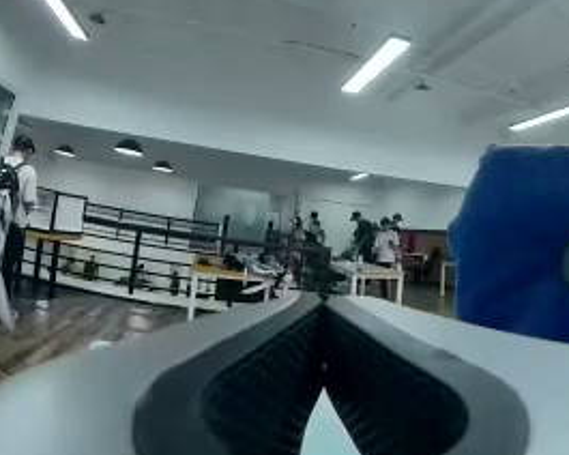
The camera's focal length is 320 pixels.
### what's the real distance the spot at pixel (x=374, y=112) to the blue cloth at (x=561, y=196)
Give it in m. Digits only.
5.11

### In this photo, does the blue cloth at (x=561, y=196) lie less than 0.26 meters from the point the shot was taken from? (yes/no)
yes

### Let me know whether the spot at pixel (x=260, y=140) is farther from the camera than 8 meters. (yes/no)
no

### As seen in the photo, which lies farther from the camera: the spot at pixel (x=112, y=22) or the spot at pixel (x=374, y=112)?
spot at pixel (x=374, y=112)

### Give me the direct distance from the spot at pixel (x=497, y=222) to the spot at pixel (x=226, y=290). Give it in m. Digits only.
4.84

